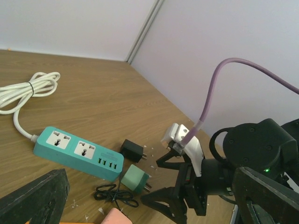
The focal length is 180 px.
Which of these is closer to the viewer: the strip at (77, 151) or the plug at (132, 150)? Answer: The strip.
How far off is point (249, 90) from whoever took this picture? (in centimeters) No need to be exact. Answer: 67 centimeters.
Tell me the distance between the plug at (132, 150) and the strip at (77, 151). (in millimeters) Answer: 124 millimeters.
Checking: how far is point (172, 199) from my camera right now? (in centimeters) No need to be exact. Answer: 25 centimeters.
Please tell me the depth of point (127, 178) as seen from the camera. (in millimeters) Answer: 351 millimeters.
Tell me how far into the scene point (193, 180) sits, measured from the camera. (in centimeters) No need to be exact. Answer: 27 centimeters.
